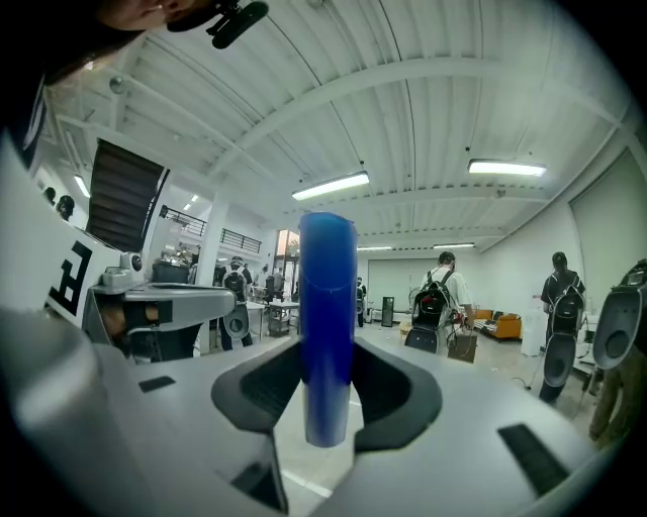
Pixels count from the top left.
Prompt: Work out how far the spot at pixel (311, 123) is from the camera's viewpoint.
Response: about 139.9 cm

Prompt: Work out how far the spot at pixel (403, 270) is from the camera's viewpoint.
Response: about 532.7 cm

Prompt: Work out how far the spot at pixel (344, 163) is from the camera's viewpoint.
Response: about 198.9 cm

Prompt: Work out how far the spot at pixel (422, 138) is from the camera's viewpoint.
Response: about 136.4 cm

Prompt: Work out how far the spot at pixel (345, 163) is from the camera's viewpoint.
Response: about 198.8 cm

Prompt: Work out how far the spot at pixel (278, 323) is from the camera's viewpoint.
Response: about 328.6 cm

